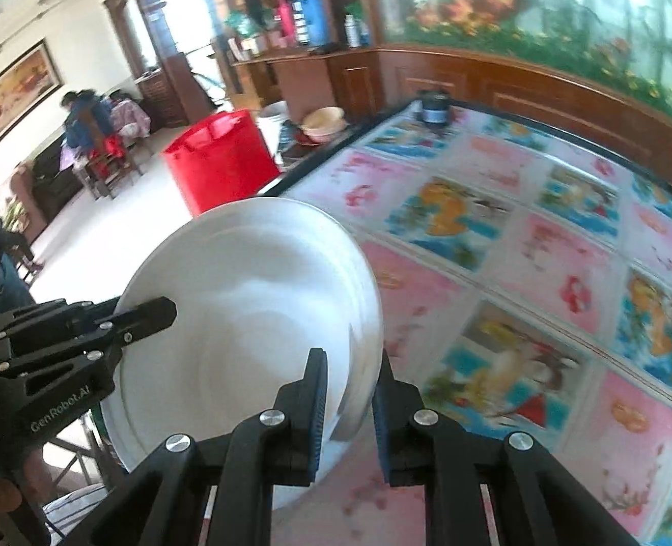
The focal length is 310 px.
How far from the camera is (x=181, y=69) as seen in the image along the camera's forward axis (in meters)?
2.66

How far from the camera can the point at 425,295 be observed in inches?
11.32

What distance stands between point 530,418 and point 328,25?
5.452 ft

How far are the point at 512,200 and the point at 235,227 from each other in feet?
1.10

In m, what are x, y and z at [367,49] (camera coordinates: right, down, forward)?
(0.135, -1.013, 1.153)

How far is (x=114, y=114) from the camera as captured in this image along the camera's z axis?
2.29 meters

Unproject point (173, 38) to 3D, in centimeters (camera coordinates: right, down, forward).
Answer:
(-180.8, -257.3, 237.7)

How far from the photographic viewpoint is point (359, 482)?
195mm

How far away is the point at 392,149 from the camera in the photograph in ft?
1.52

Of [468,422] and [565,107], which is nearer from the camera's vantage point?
[468,422]

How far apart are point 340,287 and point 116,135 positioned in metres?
3.19

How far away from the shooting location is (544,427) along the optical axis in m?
0.18

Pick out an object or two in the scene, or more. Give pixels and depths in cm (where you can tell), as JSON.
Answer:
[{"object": "table", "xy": [502, 248], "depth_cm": 30.2}, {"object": "person", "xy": [87, 123]}]

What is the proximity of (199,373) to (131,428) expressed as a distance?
53 mm

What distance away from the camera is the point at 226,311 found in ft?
0.57

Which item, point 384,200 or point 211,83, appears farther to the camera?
point 211,83

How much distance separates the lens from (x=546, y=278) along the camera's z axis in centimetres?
26.6

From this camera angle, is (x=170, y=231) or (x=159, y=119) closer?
(x=170, y=231)
